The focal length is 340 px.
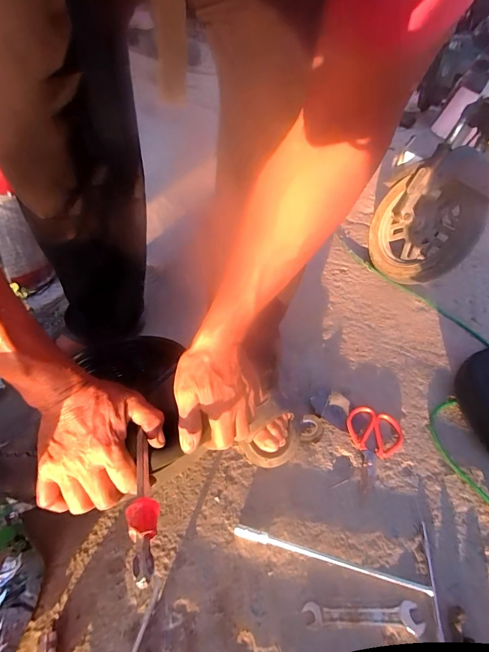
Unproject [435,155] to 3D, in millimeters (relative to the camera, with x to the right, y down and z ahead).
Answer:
(547, -490, 988)

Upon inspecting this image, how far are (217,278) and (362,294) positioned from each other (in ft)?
1.54

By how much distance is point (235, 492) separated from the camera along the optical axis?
0.57 metres

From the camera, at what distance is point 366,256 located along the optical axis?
50.49 inches

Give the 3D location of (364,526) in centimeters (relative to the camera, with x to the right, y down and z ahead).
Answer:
(19.1, 31.9, 54.0)

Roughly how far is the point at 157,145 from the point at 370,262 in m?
0.81

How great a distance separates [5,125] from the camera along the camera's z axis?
417mm

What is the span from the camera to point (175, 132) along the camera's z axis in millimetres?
1129

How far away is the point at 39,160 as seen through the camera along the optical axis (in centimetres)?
45.7

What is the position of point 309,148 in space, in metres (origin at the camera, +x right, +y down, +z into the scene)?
(0.056, -0.152, 0.294)

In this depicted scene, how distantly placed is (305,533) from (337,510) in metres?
0.07

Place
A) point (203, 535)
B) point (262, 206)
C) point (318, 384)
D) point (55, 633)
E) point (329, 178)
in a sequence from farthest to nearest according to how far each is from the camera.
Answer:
point (318, 384), point (203, 535), point (55, 633), point (262, 206), point (329, 178)

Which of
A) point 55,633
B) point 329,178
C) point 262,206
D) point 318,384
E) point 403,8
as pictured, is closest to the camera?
point 403,8

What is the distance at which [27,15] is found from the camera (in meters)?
0.37

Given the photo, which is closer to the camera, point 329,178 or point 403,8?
point 403,8

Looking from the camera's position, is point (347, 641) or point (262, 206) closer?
point (262, 206)

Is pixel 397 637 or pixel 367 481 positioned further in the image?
pixel 367 481

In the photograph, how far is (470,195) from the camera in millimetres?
953

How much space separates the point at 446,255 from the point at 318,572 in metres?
0.87

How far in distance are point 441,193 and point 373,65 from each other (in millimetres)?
972

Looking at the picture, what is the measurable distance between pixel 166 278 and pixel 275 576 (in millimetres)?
858

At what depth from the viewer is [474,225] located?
93.7cm

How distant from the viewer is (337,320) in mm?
948
